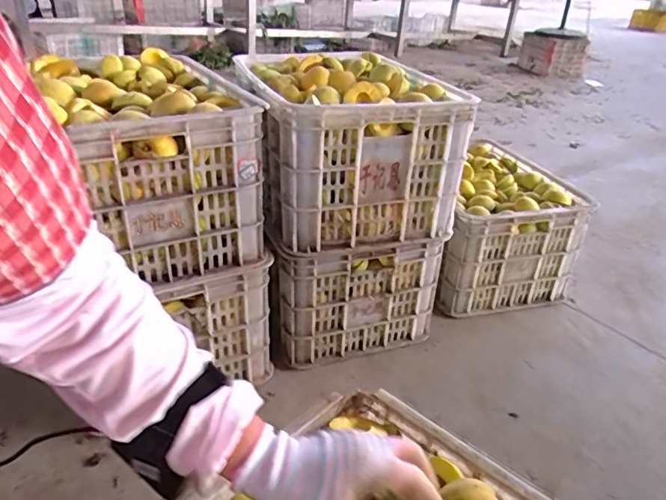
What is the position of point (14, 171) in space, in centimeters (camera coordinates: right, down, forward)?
(-13.3, -3.3, 21.1)

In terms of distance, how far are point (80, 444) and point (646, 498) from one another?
0.928 meters

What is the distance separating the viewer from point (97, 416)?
0.353m

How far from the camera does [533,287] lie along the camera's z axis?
1.228 metres

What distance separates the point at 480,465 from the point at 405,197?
498 millimetres

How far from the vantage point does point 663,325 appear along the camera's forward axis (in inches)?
46.99

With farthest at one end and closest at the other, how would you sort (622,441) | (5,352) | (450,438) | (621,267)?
(621,267) → (622,441) → (450,438) → (5,352)

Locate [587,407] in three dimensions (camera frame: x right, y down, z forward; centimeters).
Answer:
(48.8, 30.2, 96.5)

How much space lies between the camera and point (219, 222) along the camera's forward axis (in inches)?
31.85

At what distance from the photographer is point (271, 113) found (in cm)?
84.3

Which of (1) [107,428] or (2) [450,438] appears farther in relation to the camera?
(2) [450,438]

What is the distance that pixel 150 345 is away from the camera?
1.189 ft

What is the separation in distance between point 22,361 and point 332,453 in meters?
0.226

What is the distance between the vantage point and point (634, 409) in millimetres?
960

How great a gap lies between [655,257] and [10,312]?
165.0 centimetres

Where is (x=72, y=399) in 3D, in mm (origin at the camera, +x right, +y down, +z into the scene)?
(-191, 110, 370)

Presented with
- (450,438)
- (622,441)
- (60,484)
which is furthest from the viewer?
(622,441)

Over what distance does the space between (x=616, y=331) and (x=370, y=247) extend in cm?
66.8

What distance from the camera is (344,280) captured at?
3.189ft

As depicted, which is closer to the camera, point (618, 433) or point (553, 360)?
point (618, 433)

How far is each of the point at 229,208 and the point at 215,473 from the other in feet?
1.667

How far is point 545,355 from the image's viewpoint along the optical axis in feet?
3.595

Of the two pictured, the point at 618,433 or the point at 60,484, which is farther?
the point at 618,433
